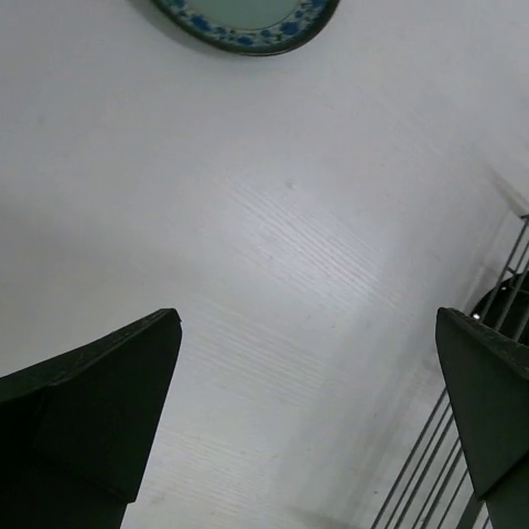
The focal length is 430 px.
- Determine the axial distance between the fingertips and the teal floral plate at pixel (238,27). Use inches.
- The teal floral plate at pixel (238,27): 8.7 in.
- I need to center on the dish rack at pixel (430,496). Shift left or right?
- Looks like right.
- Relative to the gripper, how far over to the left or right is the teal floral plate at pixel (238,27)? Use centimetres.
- Probably 4.8 cm to the left.
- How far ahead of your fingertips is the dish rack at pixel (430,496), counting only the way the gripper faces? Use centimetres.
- Approx. 0.8 cm.
